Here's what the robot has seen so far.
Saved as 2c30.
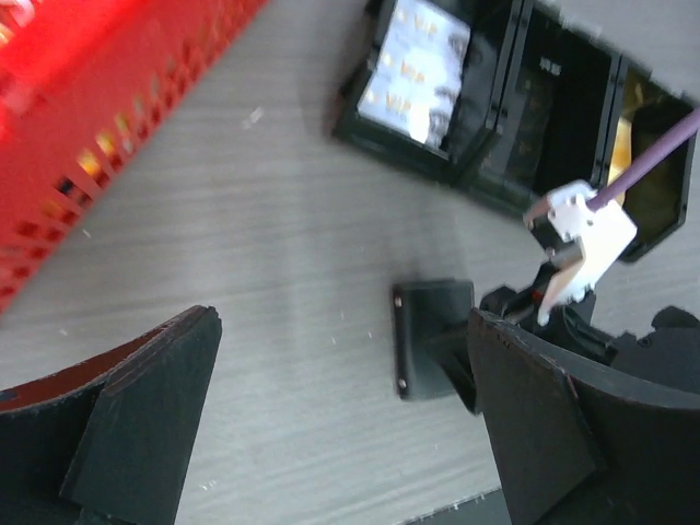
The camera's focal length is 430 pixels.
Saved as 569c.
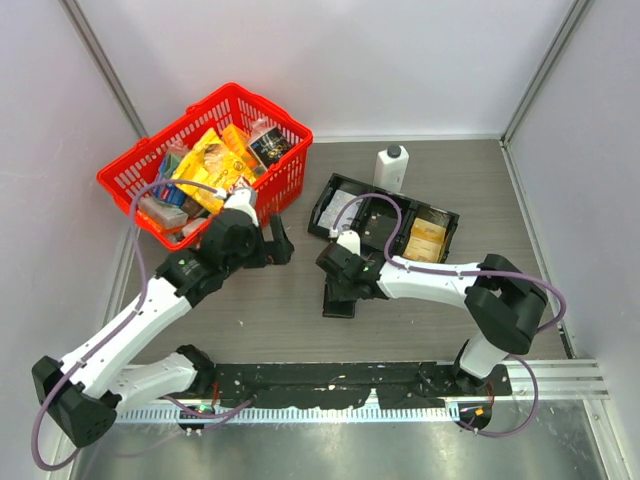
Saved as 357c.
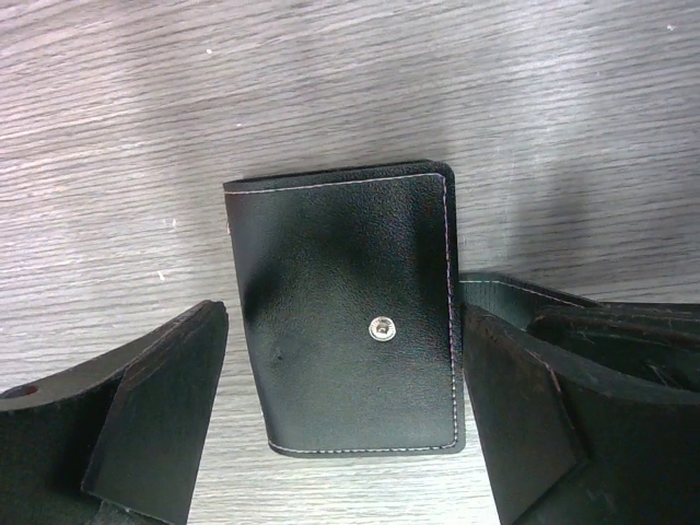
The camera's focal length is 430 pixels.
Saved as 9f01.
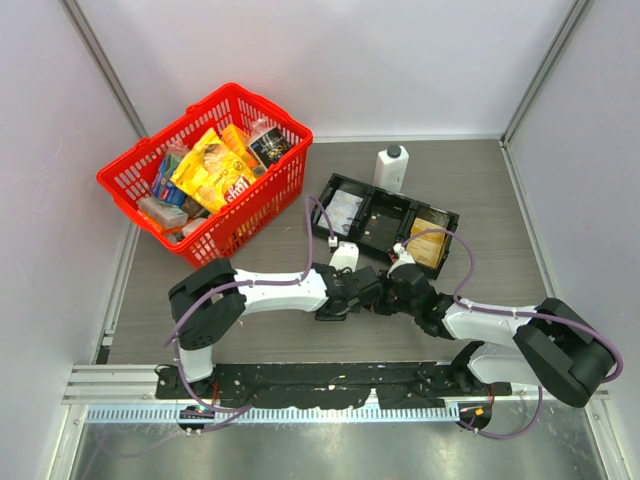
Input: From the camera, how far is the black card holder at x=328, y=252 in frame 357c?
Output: ~0.140 m
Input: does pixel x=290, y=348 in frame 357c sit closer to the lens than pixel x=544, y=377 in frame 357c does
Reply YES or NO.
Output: NO
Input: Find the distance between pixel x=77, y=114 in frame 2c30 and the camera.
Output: ~0.179 m
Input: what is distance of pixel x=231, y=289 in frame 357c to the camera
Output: ~0.167 m
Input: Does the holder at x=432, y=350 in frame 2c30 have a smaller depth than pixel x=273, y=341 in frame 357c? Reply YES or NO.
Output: NO
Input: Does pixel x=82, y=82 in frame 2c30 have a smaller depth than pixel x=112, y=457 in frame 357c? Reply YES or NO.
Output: NO
